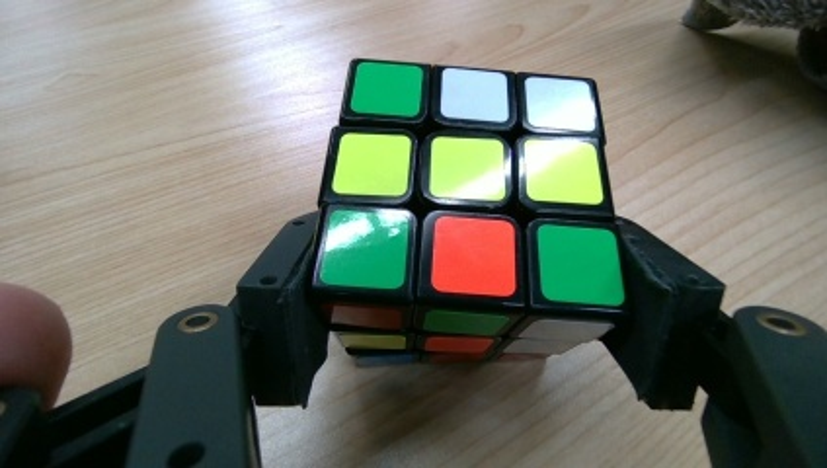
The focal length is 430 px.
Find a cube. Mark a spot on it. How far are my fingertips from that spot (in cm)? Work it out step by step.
Where the fingertips would meet: pixel (450, 241), depth: about 11.2 cm
Cube: pixel (369, 166), depth: about 7.5 cm
Ahead = object depth - fingertip depth = 7.5 - 11.2 = -3.7 cm
Right of the fingertips: about -1.8 cm
Down from the fingertips: about -1.4 cm
Straight-line distance = sqrt(ahead^2 + right^2 + down^2) = sqrt((-3.7)^2 + (-1.8)^2 + (-1.4)^2) = 4.3 cm
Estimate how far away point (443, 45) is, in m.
0.22
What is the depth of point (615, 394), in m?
0.12
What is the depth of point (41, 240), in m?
0.14
